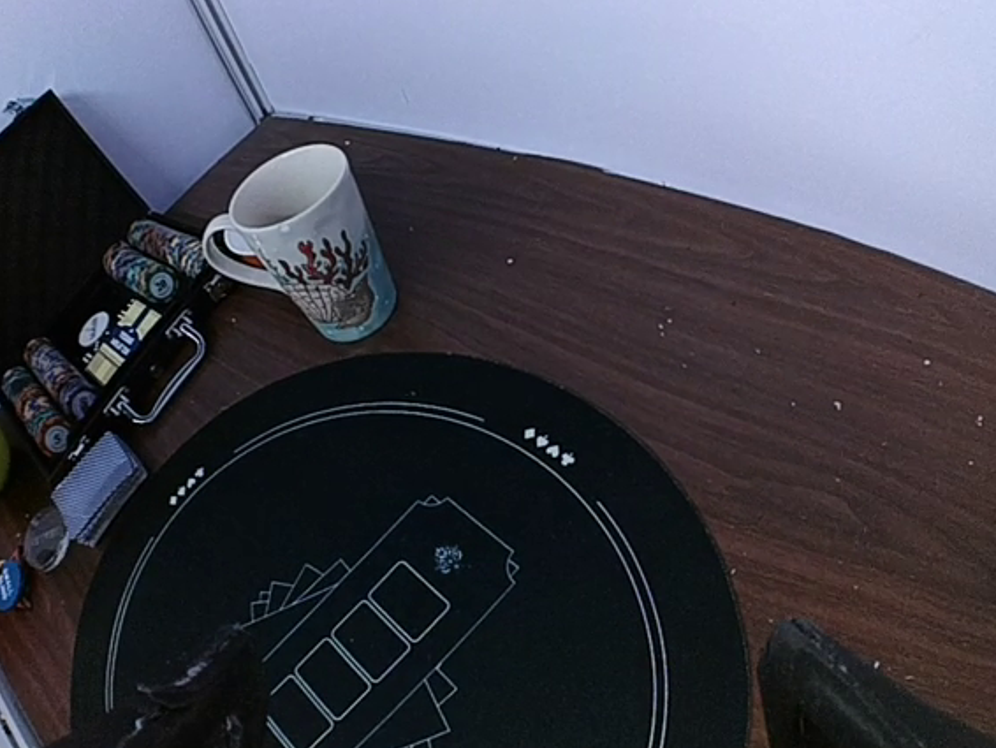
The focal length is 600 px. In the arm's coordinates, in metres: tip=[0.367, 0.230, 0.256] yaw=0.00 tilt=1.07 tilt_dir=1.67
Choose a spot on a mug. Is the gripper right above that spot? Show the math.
Mug: at (333, 263)
Spot straight below the gripper: (599, 714)
Error right in the image ≈ -0.153 m
Error up in the image ≈ 0.284 m
Image right, in the arm's axes = (cos(yaw), sin(yaw)) = (cos(0.00), sin(0.00)) = (1.000, 0.000)
Image up, in the arm's axes = (-sin(yaw), cos(yaw)) = (0.000, 1.000)
Move = error right × image right + error up × image up = -0.153 × (1.000, 0.000) + 0.284 × (0.000, 1.000) = (-0.153, 0.284) m
New position = tip + move = (0.367, 0.230) + (-0.153, 0.284) = (0.214, 0.514) m
Distance to move = √((-0.153)² + 0.284²) = 0.323 m
Lined up (within 0.02 m)? 0.323 ≥ 0.02, so no
